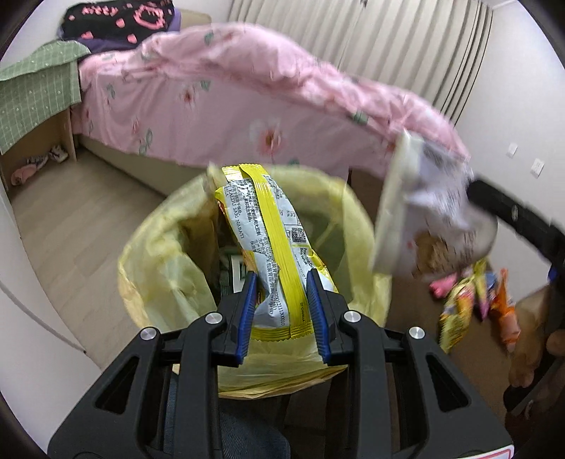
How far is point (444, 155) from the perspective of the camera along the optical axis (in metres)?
0.109

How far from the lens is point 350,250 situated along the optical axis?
0.696 feet

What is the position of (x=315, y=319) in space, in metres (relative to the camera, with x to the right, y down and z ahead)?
(0.016, 0.042, 0.090)

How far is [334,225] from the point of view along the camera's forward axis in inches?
10.18

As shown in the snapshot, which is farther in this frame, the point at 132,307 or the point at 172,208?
the point at 172,208

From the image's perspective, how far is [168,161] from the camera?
71.9cm

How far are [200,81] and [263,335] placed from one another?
662 millimetres

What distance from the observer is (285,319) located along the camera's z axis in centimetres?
11.0

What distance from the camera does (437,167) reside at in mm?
109

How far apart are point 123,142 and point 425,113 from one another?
112.6cm

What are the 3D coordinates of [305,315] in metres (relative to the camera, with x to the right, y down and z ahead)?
(0.014, 0.050, 0.114)

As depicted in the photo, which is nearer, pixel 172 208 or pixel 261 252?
pixel 261 252

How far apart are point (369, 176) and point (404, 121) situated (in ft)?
0.666

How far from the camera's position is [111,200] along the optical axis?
2.609 ft

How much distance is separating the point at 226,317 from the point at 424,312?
0.217 meters

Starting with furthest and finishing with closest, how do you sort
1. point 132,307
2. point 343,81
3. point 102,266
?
point 102,266 → point 343,81 → point 132,307

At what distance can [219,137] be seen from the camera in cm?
59.2
